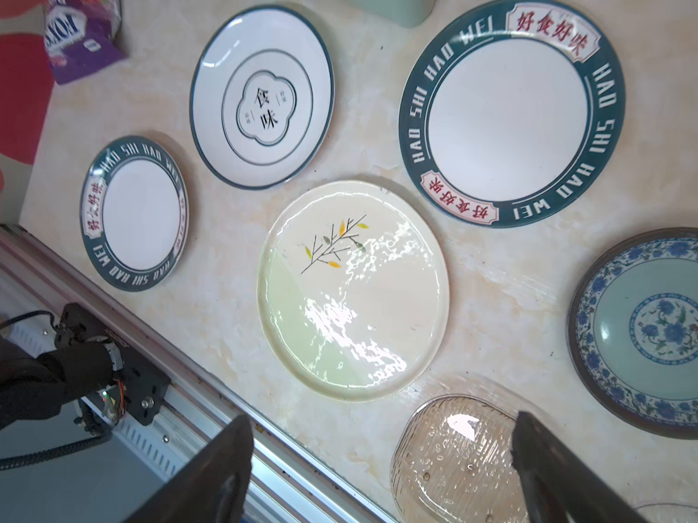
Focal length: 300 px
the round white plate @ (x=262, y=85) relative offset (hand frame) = left: 14cm / up: 10cm / forward: 33cm
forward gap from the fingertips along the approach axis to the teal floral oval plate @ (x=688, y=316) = 14cm
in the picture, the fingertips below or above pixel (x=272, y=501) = above
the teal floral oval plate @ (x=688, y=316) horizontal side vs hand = right
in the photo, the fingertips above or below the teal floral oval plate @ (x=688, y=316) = below
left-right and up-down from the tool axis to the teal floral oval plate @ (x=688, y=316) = right: 25cm / down: 6cm
